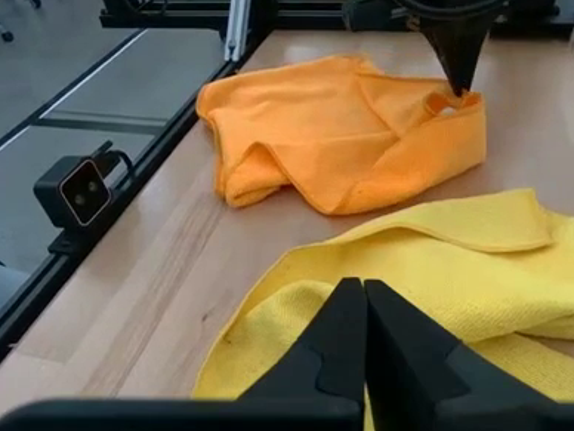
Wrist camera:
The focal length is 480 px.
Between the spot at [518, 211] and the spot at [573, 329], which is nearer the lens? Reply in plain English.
Between the spot at [573, 329] and the spot at [518, 211], the one closer to the camera is the spot at [573, 329].
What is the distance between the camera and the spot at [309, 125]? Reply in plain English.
From the lens, the spot at [309, 125] is about 472 millimetres away.
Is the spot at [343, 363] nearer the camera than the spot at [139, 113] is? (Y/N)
Y
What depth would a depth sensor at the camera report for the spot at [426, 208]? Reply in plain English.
Measured from the camera, the spot at [426, 208] is 336 millimetres away.
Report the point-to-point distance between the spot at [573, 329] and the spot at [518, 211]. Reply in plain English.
The distance from the spot at [573, 329] to the spot at [518, 211] is 100 millimetres.
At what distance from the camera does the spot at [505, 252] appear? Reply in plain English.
The distance from the camera to the spot at [505, 252] comes out to 308 millimetres.
